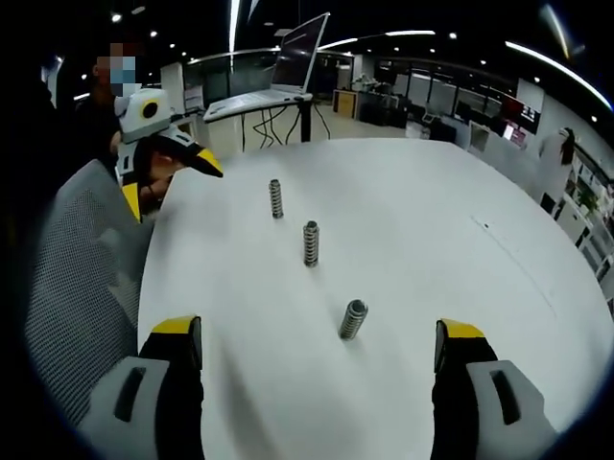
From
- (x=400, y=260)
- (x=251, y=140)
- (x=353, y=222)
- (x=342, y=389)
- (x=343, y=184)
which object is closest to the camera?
(x=342, y=389)

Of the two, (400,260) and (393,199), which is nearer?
(400,260)

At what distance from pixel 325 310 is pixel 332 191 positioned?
0.744ft

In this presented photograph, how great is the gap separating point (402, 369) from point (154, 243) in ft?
1.208

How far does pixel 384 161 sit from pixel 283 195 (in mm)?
302

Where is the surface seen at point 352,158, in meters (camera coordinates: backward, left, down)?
(-0.487, -0.096, -0.191)

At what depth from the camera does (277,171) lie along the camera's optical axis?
419 mm

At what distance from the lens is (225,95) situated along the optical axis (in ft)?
13.892

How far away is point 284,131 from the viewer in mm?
3172

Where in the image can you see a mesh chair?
[77,287]

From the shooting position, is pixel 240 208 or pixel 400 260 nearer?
pixel 400 260

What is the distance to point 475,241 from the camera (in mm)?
272

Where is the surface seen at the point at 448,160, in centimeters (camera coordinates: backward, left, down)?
(-57.7, -47.6, -26.1)

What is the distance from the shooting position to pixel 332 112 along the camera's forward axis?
4.788 meters

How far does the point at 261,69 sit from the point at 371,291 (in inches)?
239.19

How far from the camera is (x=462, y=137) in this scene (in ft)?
9.839

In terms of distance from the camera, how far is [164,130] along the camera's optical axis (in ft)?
0.673

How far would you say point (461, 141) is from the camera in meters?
3.039
